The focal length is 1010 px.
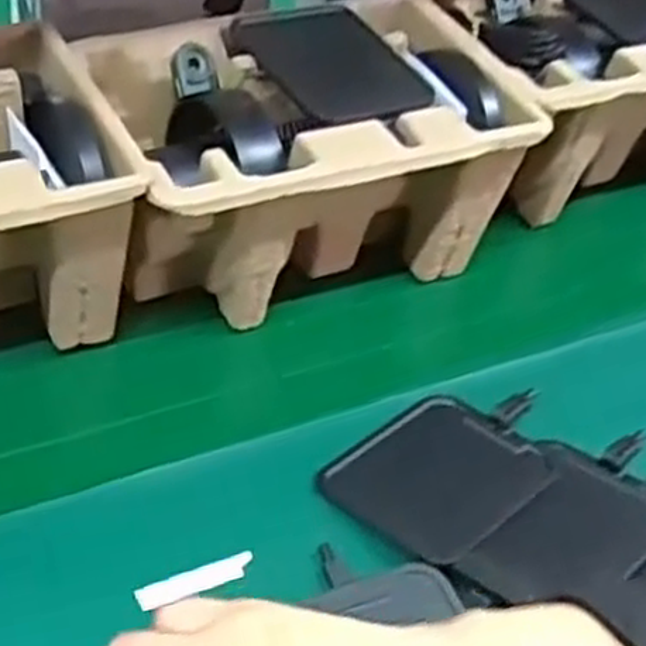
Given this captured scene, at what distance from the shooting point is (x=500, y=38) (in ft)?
2.064

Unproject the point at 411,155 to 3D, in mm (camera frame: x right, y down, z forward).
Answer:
(43, -82, 528)

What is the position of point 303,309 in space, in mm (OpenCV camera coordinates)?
(-11, -7, 581)

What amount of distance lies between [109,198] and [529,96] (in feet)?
0.815

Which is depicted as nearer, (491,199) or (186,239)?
(186,239)

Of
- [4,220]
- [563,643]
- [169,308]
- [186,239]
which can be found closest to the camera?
[563,643]

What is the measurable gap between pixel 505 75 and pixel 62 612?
373mm

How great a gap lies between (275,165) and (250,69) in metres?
0.063

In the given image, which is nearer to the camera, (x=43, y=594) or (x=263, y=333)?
(x=43, y=594)

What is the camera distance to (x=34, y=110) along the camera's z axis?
0.511 metres

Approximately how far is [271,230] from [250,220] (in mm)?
17

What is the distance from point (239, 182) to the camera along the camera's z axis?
0.479 metres

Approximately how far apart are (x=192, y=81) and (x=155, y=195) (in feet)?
0.376

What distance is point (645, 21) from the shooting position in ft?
2.272

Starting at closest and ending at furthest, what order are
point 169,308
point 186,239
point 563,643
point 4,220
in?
point 563,643 → point 4,220 → point 186,239 → point 169,308

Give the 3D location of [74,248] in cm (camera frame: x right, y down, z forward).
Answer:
(-11.6, -3.5, 46.9)

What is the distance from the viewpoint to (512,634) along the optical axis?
0.285 m

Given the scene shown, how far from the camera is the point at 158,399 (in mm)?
563

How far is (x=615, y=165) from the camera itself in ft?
2.386

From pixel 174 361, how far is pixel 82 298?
0.269 feet

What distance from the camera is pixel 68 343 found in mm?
518

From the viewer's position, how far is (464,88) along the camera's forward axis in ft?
1.901

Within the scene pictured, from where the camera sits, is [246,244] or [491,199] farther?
[491,199]
